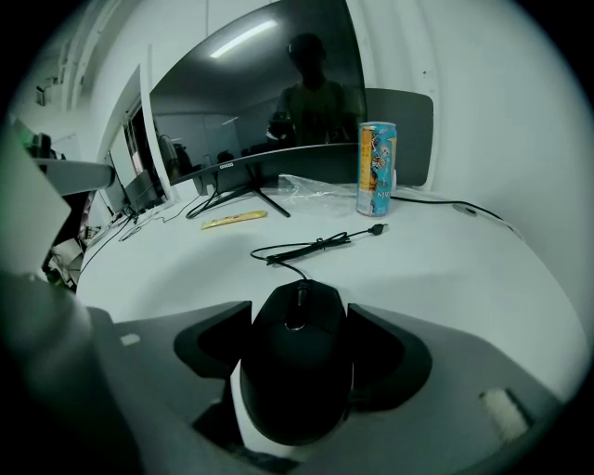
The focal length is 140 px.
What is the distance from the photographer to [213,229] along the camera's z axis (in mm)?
263

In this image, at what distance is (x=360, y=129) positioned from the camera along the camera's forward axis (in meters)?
0.161

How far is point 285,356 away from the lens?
0.071 meters

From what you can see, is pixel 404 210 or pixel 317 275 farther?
pixel 404 210

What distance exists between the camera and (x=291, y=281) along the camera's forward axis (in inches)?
5.55

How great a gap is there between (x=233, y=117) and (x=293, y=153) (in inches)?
6.24

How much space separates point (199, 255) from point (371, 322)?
241 mm

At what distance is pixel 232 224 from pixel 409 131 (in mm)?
456

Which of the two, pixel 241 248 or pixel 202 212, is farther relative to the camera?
pixel 202 212

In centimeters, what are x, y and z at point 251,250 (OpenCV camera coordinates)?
(-6.7, 2.3, 19.1)

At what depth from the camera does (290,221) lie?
9.69 inches

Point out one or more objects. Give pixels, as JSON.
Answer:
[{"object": "mouse", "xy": [298, 371]}]

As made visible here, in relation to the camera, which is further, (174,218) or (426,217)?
(174,218)

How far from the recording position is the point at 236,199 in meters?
0.392

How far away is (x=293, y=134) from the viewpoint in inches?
8.96

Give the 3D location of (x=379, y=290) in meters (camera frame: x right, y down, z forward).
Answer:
(0.076, 0.053, 0.117)

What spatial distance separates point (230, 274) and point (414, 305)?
0.198m

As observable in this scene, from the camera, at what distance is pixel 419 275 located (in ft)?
0.391
